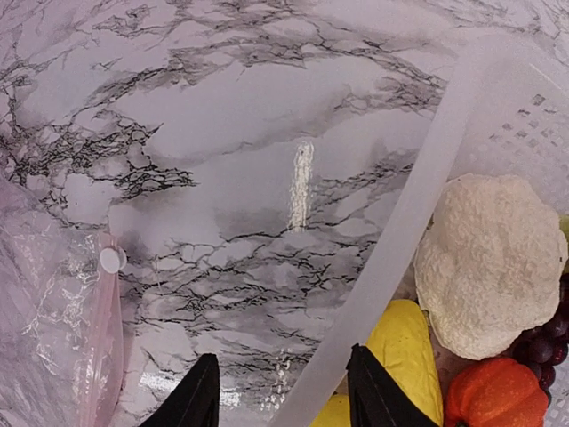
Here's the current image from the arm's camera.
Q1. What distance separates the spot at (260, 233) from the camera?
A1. Approx. 8.2 in.

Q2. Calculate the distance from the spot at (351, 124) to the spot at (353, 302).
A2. Approx. 4.9 in.

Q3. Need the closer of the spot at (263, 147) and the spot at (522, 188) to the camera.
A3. The spot at (522, 188).

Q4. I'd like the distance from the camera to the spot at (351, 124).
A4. Approx. 8.3 in.

